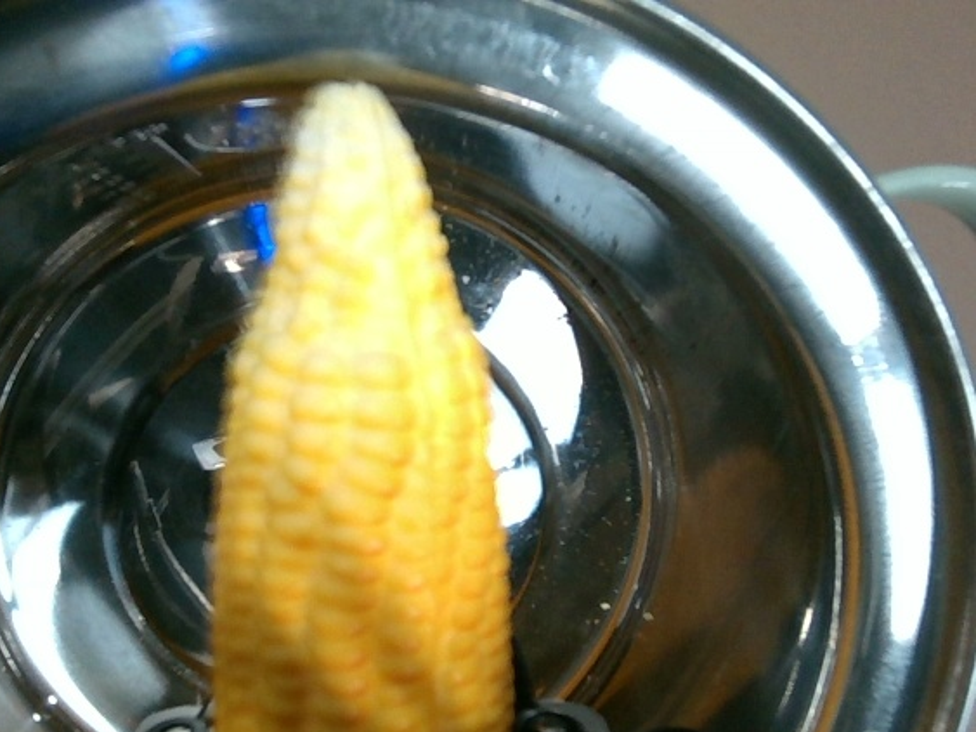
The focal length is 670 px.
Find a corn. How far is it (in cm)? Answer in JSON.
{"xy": [364, 686], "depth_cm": 9.2}
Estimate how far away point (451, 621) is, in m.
0.096
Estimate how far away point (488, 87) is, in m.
0.107
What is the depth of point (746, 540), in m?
0.162
